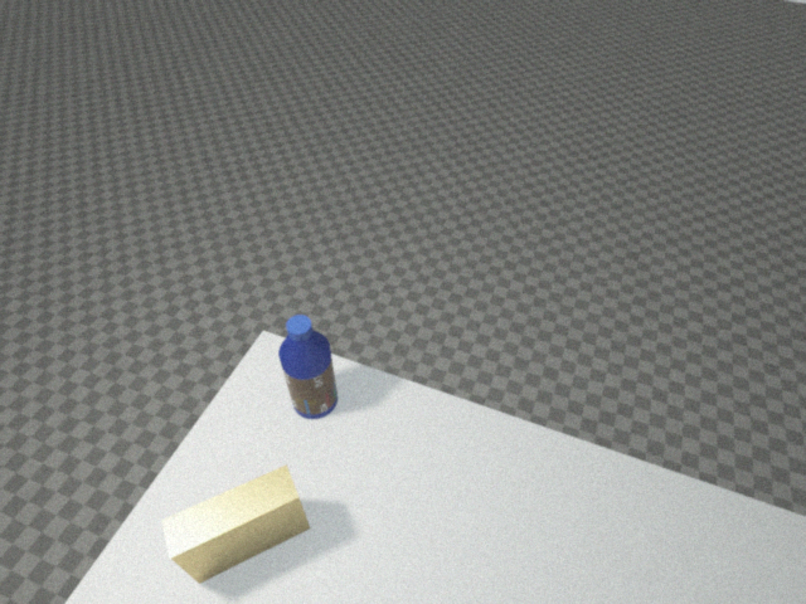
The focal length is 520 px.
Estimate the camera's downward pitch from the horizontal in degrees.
49

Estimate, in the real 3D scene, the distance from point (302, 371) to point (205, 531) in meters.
0.203

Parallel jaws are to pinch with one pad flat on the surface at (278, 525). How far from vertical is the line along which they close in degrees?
90

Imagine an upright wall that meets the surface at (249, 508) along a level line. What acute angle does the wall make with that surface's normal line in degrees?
0

